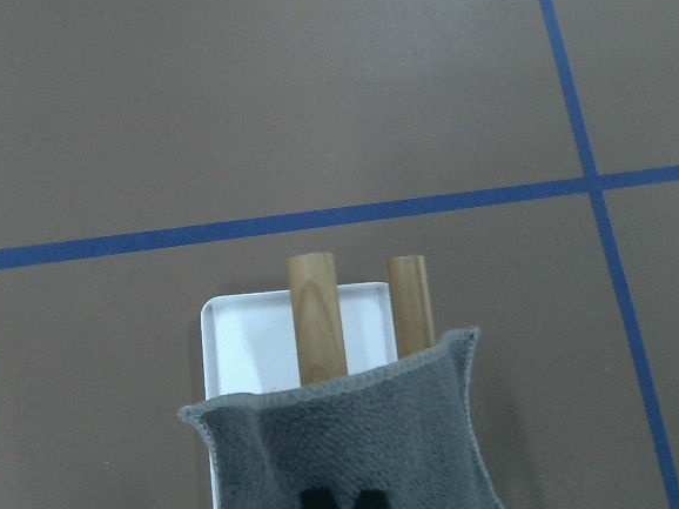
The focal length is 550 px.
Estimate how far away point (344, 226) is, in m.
0.315
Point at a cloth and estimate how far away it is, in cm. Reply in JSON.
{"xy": [381, 437], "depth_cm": 15.3}
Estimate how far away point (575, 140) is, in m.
0.357
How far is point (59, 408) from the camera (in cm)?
26.8
